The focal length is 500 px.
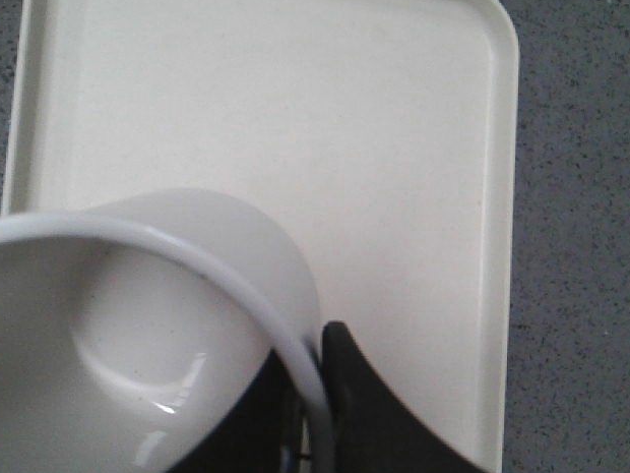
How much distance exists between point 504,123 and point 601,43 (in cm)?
8.6

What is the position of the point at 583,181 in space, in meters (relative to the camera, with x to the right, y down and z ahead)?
(0.145, -0.030, 0.273)

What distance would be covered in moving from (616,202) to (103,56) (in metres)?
0.269

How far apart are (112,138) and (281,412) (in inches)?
6.63

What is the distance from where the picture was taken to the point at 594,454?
27.0 cm

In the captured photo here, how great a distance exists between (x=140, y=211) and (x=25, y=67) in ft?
0.247

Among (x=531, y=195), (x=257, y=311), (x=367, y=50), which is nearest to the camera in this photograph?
(x=257, y=311)

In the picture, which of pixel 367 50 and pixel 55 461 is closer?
pixel 55 461

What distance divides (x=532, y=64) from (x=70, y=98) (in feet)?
0.744

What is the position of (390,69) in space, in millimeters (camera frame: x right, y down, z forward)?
(37, -81, 244)

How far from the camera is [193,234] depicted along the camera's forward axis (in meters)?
0.168

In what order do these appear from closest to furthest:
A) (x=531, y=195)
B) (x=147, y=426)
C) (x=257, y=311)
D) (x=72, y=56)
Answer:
(x=257, y=311), (x=147, y=426), (x=72, y=56), (x=531, y=195)

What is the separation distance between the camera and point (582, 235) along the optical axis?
0.892 feet

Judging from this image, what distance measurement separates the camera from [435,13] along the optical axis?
25.0cm

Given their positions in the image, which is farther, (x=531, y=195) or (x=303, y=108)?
(x=531, y=195)

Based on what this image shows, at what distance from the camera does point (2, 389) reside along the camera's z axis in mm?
128

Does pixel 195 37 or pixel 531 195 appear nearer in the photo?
pixel 195 37

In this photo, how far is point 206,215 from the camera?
0.660 feet

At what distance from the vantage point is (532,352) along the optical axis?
26.2cm

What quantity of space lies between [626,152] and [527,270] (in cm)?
9.2

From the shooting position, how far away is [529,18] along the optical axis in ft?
0.876

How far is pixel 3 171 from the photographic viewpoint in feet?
0.656

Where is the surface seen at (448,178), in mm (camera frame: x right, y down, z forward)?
(66, -29, 250)
